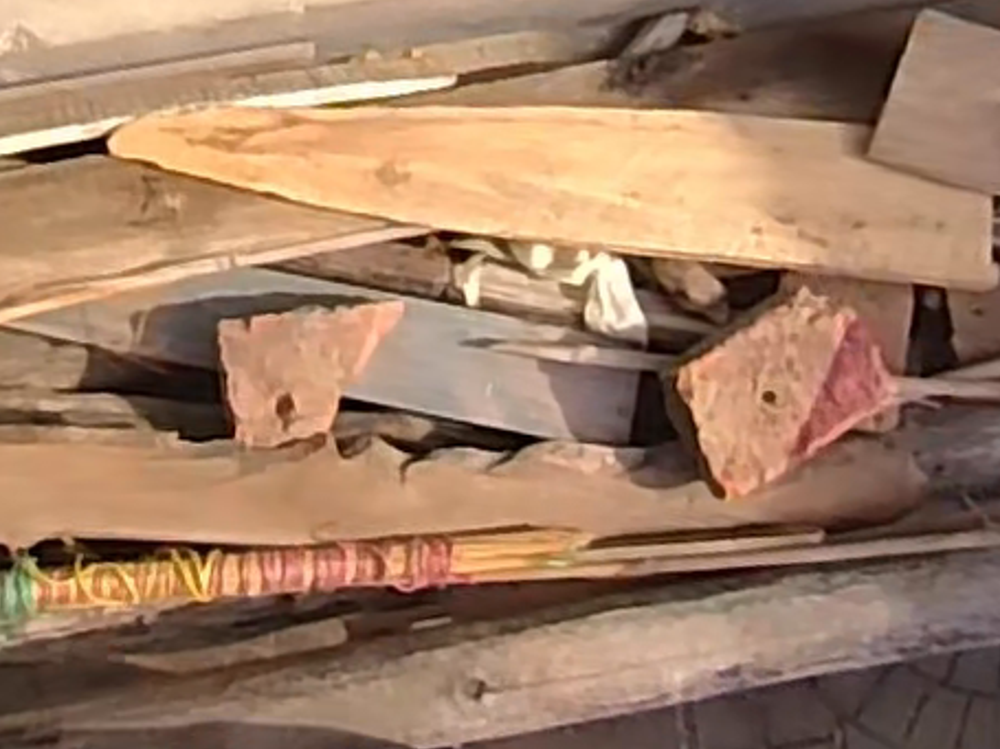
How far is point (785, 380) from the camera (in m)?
1.04
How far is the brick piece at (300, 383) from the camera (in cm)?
106.0
